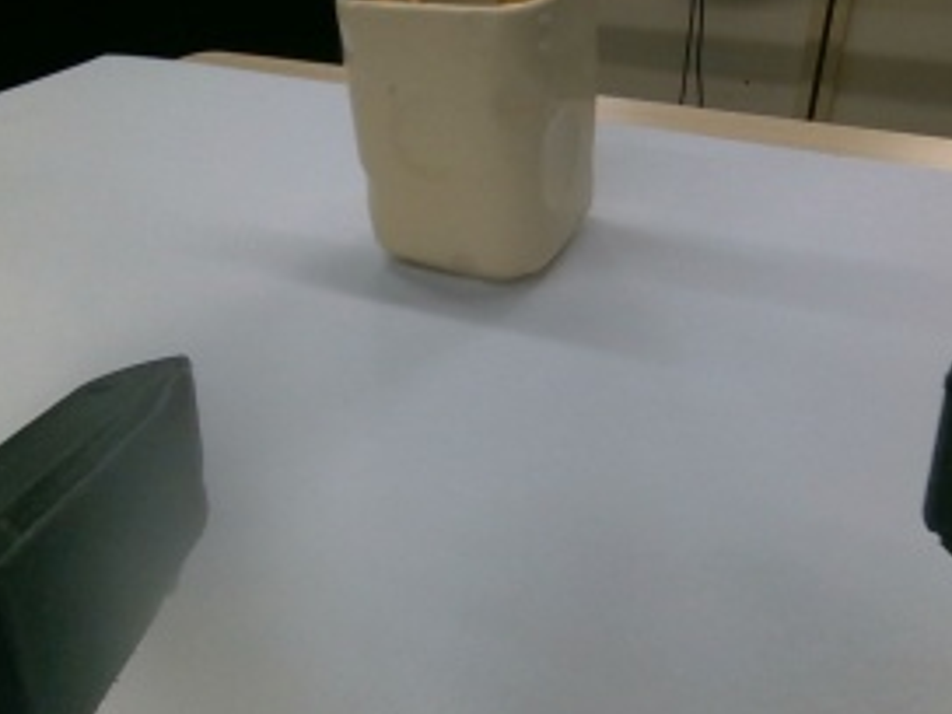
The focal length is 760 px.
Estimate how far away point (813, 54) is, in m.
1.39
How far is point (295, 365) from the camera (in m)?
0.27
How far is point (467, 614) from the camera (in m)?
0.19
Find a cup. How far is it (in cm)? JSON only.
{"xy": [470, 110], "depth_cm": 26.5}
